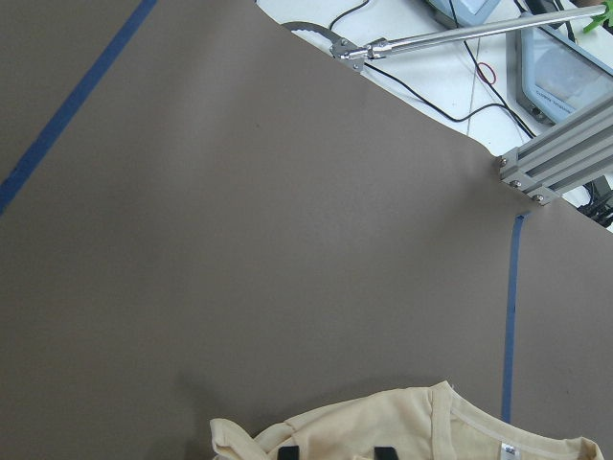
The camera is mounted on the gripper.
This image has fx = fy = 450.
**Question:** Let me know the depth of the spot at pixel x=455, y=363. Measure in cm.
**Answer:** Estimated at 36.4 centimeters.

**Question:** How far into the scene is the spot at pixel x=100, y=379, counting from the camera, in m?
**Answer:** It's roughly 0.253 meters from the lens.

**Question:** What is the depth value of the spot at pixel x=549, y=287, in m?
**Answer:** Around 0.446 meters.

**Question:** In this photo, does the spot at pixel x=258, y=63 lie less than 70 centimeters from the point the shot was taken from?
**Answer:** Yes

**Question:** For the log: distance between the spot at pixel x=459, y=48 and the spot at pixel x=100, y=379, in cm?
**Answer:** They're about 70.7 centimeters apart.

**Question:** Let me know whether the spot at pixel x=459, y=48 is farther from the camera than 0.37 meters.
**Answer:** Yes

